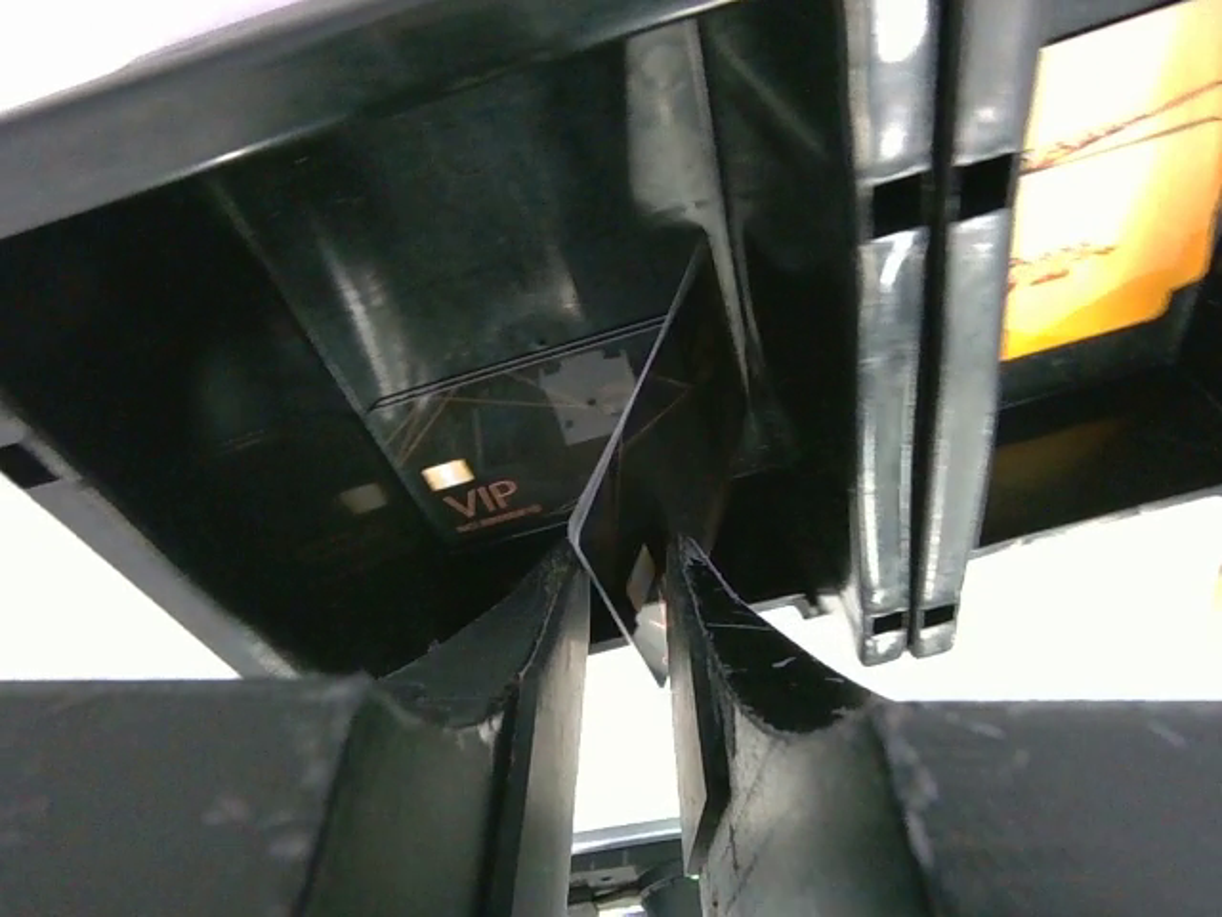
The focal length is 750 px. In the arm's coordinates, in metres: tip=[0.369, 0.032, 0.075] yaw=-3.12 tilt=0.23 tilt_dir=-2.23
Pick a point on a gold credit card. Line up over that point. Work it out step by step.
Gold credit card: pixel (1121, 157)
Going straight down, the gripper lands at: (625, 555)
Error right in the image: about 0.119 m
Error up in the image: about 0.054 m
Image right, in the arm's axes = (cos(yaw), sin(yaw)) = (cos(-3.12), sin(-3.12)) = (-1.000, -0.022)
Image up, in the arm's axes = (-sin(yaw), cos(yaw)) = (0.022, -1.000)
Move = error right * image right + error up * image up = 0.119 * (-1.000, -0.022) + 0.054 * (0.022, -1.000) = (-0.118, -0.057) m
New position = tip + move = (0.369, 0.032) + (-0.118, -0.057) = (0.251, -0.025) m
Distance to move = sqrt((-0.118)^2 + (-0.057)^2) = 0.131 m
Already lined up (within 0.02 m)? 0.131 >= 0.02, so no
